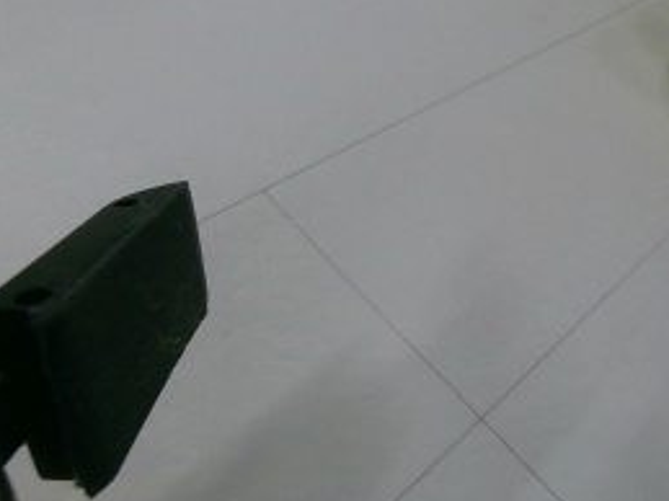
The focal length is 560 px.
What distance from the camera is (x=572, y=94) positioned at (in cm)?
21.6

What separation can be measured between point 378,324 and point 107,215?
0.080 metres

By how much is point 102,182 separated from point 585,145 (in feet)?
0.534

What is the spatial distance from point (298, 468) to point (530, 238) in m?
0.096

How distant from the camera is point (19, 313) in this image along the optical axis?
0.065 m

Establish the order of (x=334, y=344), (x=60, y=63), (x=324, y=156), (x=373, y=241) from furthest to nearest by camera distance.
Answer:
(x=60, y=63), (x=324, y=156), (x=373, y=241), (x=334, y=344)

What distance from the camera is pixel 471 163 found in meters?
0.187

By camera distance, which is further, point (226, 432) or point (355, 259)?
point (355, 259)

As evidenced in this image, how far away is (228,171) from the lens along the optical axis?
179 millimetres

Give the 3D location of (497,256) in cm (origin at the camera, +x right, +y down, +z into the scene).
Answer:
(4.9, 0.2, 16.4)

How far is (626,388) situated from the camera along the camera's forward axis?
141mm

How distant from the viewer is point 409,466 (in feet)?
0.421

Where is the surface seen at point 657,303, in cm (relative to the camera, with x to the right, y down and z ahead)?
(9.8, 1.6, 15.8)

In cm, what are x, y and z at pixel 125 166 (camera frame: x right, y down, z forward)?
(-6.2, -2.5, 17.9)

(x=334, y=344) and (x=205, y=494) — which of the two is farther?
(x=334, y=344)

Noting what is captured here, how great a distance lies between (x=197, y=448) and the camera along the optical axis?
12.9 cm

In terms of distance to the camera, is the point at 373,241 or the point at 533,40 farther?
the point at 533,40

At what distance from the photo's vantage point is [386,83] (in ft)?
0.687

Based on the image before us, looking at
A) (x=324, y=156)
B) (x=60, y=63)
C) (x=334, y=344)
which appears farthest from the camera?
(x=60, y=63)

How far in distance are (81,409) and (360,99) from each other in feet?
0.517

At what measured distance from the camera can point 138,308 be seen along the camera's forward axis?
0.264 feet

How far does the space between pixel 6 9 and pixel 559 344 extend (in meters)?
0.225

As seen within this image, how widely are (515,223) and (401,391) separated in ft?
0.225
